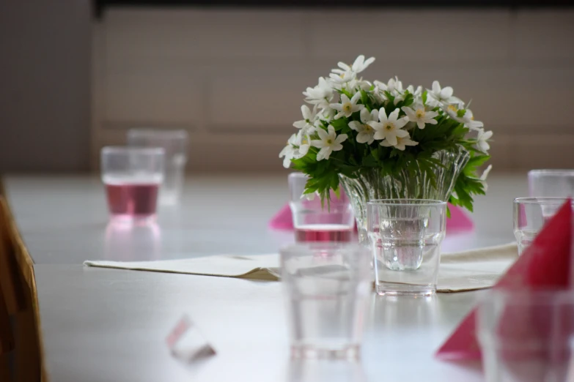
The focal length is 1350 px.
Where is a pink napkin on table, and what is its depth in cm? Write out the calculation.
Position in the image: (452, 222)
Edge pixels: (272, 219), (471, 221)
Size in pixels = √((471 - 272)² + (221 - 219)²) = 199 px
True size ≈ 25.8 cm
Distance = focal length · true size / size in pixels = 1350 · 25.8 / 199 = 175.0 cm
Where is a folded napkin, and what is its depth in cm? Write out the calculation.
Position in the image: (268, 266)
Edge pixels: (83, 263), (509, 266)
Size in pixels = √((509 - 83)² + (266 - 263)²) = 426 px
True size ≈ 41.5 cm
Distance = focal length · true size / size in pixels = 1350 · 41.5 / 426 = 131.5 cm
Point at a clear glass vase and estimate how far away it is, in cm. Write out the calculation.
Position in the image: (402, 185)
Edge pixels: (350, 201), (468, 160)
Size in pixels = √((468 - 350)² + (201 - 160)²) = 125 px
True size ≈ 11.5 cm
Distance = focal length · true size / size in pixels = 1350 · 11.5 / 125 = 124.2 cm
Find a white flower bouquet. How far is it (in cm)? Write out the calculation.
Position in the image: (385, 133)
Edge pixels: (294, 123), (489, 146)
Size in pixels = √((489 - 294)² + (146 - 123)²) = 196 px
True size ≈ 18.0 cm
Distance = focal length · true size / size in pixels = 1350 · 18.0 / 196 = 124.0 cm
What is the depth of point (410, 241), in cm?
118.2
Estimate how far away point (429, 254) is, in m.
1.17
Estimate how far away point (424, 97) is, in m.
1.24
